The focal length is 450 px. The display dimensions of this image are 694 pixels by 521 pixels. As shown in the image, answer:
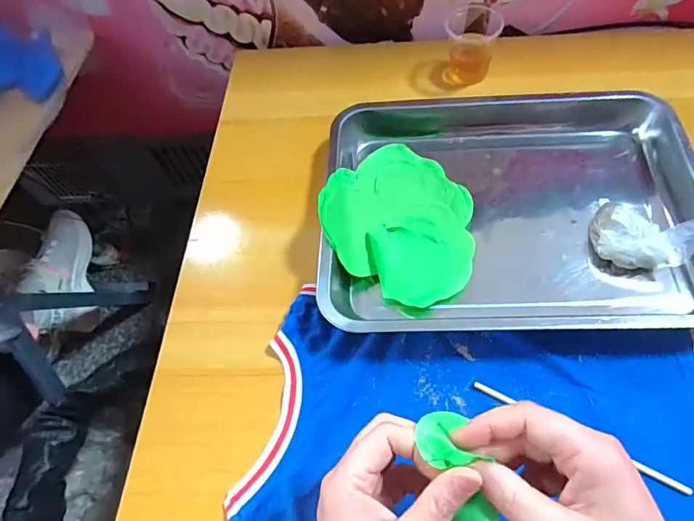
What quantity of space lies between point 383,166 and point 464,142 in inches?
4.50

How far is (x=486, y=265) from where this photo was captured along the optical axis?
0.418 metres

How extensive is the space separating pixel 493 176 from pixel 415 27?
0.306 m

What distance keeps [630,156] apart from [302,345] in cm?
41.3

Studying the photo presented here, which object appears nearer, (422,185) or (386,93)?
(422,185)

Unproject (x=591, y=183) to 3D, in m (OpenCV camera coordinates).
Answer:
(0.265, -0.083, 0.461)

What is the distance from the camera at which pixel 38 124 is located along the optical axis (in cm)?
57.2

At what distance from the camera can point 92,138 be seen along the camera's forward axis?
1196mm

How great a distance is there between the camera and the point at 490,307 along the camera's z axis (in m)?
0.396

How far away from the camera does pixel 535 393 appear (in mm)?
354

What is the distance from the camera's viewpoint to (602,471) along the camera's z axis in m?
0.200

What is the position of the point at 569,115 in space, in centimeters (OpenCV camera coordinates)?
(26.7, -17.4, 51.4)

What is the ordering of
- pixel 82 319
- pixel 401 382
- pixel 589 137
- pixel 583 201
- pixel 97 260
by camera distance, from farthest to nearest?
pixel 97 260
pixel 82 319
pixel 589 137
pixel 583 201
pixel 401 382

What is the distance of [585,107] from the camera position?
50.8 cm

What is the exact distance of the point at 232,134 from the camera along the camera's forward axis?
566 mm

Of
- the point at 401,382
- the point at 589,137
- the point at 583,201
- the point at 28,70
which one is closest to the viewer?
the point at 401,382

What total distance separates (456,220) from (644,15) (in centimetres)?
49.8

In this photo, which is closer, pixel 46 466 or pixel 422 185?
pixel 422 185

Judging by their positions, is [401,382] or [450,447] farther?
[401,382]

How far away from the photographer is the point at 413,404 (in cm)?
36.6

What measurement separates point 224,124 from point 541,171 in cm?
38.8

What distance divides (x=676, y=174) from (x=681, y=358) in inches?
7.79

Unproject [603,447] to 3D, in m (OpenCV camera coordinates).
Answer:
(0.124, 0.090, 0.205)
